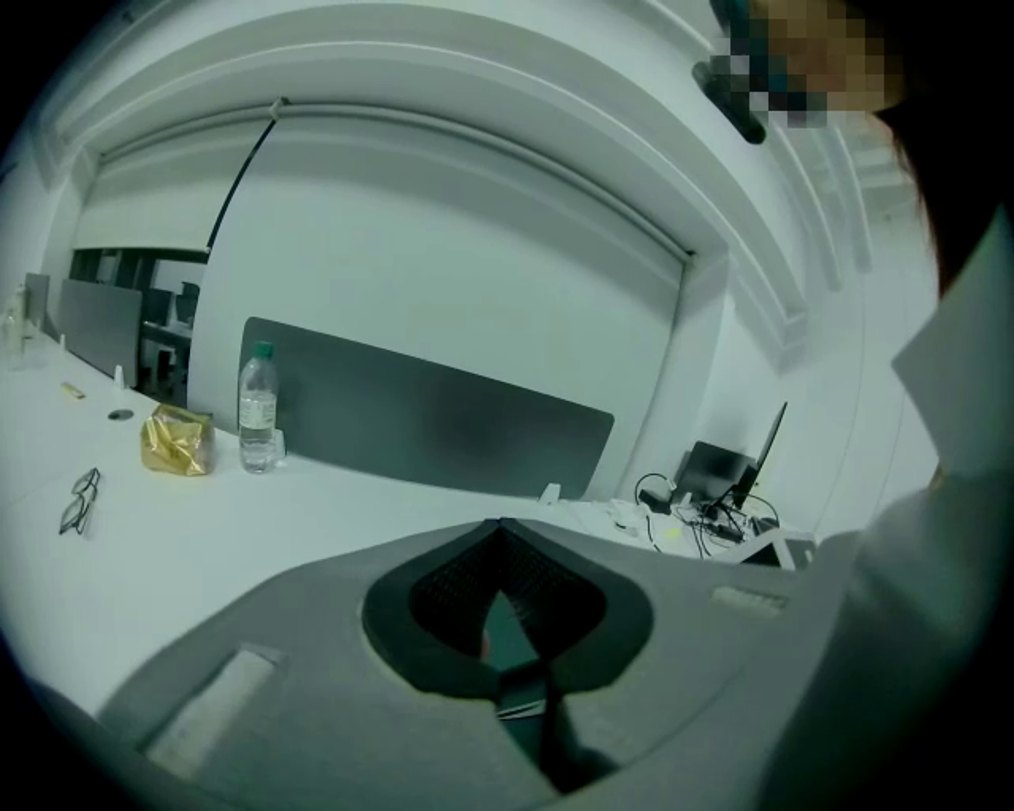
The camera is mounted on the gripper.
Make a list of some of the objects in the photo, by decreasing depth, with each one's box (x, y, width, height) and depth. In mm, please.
black computer monitor: [675, 442, 78, 62]; 764 mm
gray desk divider panel: [239, 318, 374, 179]; 397 mm

